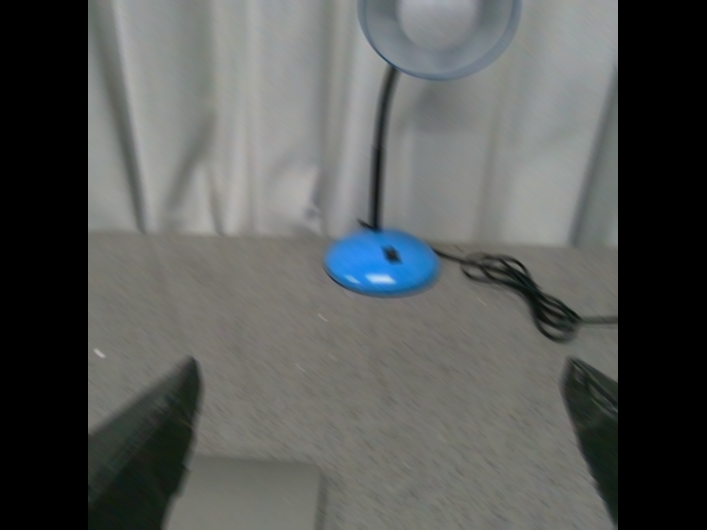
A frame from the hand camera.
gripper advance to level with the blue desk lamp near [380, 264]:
389 mm.
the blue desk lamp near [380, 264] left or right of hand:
Right.
